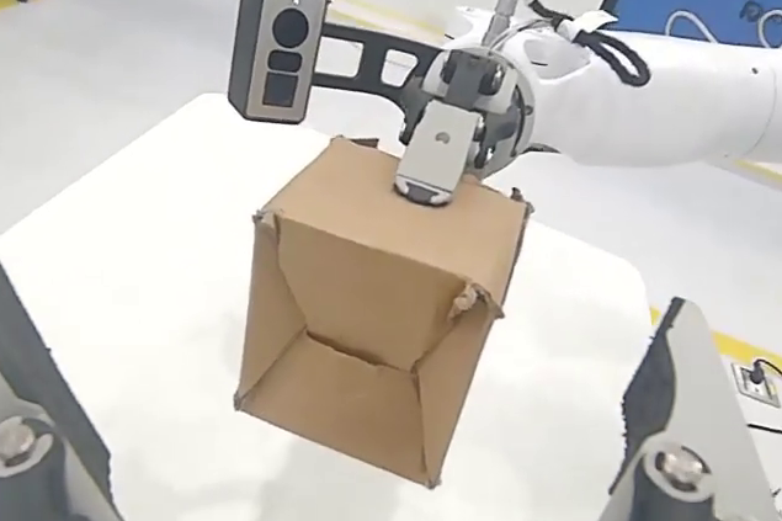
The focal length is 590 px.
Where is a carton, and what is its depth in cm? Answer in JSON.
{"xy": [371, 307], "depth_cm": 18.0}
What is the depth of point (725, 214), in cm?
234.2
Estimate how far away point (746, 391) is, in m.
1.529
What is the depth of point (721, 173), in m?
2.666
